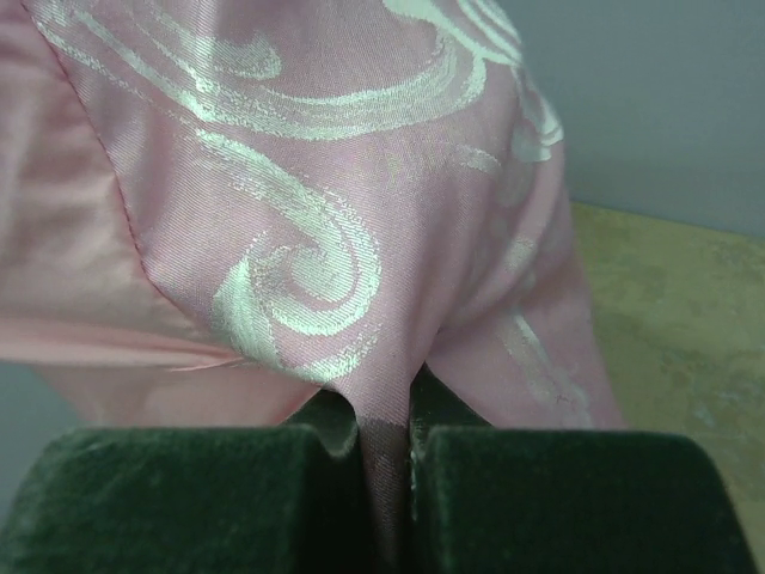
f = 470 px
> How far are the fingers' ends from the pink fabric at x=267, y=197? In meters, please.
About 0.065 meters.
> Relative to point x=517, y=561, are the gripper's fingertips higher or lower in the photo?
Higher.
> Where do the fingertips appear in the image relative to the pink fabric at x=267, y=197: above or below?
Below.
